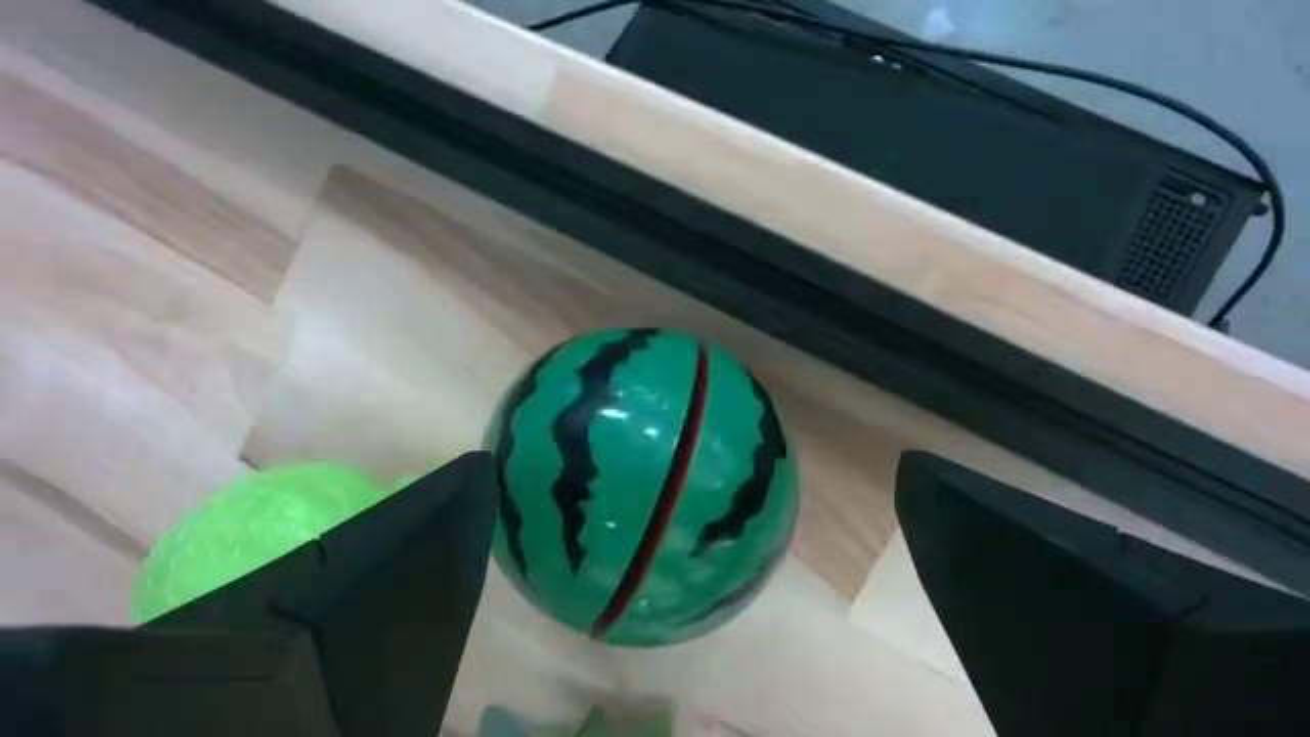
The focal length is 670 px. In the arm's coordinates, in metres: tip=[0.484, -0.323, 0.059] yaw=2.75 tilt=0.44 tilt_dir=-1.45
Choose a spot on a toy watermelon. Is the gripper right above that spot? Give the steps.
Toy watermelon: pixel (639, 486)
Where the gripper would land: (717, 479)
Error right in the picture ~ -0.012 m
Error up in the picture ~ -0.001 m
Picture right, in the arm's axes = (cos(yaw), sin(yaw)) = (cos(2.75), sin(2.75)) = (-0.924, 0.382)
Picture up, in the arm's axes = (-sin(yaw), cos(yaw)) = (-0.382, -0.924)
Move = error right * picture right + error up * picture up = -0.012 * (-0.924, 0.382) + (-0.001) * (-0.382, -0.924) = (0.011, -0.004) m
Goal = tip + move = (0.484, -0.323) + (0.011, -0.004) = (0.495, -0.327) m
Length of the move = sqrt(0.011**2 + (-0.004)**2) = 0.012 m
Lined up (within 0.02 m)? 0.012 < 0.02, so yes
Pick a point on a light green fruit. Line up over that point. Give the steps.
Light green fruit: pixel (256, 537)
Where the gripper would land: (717, 479)
Error right in the picture ~ -0.099 m
Error up in the picture ~ -0.017 m
Picture right, in the arm's axes = (cos(yaw), sin(yaw)) = (cos(2.75), sin(2.75)) = (-0.924, 0.382)
Picture up, in the arm's axes = (-sin(yaw), cos(yaw)) = (-0.382, -0.924)
Move = error right * picture right + error up * picture up = -0.099 * (-0.924, 0.382) + (-0.017) * (-0.382, -0.924) = (0.098, -0.022) m
Goal = tip + move = (0.484, -0.323) + (0.098, -0.022) = (0.582, -0.345) m
Length of the move = sqrt(0.098**2 + (-0.022)**2) = 0.100 m
Already lined up (within 0.02 m)? 0.100 >= 0.02, so no
